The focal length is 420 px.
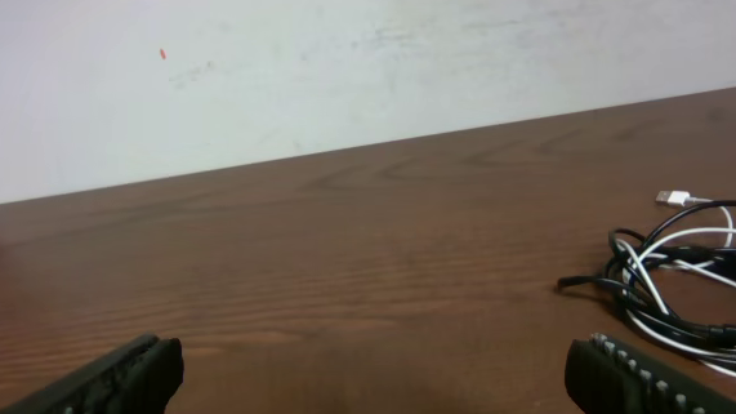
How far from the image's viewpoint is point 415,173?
1.704 ft

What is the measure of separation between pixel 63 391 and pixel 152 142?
0.601 metres

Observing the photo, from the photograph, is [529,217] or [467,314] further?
[529,217]

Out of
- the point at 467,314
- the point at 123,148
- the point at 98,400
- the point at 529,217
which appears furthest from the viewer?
the point at 123,148

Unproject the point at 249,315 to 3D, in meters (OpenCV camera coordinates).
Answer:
(-0.098, 0.090, 0.349)

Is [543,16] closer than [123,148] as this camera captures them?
Yes

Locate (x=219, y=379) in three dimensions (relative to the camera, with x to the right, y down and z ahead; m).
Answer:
(-0.105, 0.123, 0.297)

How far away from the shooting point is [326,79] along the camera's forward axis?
0.570 m

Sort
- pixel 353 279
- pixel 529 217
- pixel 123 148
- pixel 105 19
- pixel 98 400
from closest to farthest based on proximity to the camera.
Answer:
pixel 98 400 → pixel 353 279 → pixel 529 217 → pixel 105 19 → pixel 123 148

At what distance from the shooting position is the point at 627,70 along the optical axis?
0.593m

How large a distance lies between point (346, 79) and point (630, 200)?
374mm

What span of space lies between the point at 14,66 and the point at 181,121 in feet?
0.667

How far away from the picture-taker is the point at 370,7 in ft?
1.738

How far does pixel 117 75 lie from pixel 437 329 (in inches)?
20.44

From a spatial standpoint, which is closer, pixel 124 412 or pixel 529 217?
pixel 124 412

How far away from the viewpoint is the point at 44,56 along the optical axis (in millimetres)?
534

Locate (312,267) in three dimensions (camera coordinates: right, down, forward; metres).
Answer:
(-0.051, 0.056, 0.392)

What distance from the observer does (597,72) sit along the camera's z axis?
0.592 metres

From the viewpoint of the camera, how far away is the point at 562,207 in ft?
1.361

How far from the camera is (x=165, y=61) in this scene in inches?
21.49

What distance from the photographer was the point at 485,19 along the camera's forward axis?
54.6cm

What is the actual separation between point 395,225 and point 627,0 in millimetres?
448

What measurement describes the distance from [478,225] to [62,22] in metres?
0.549
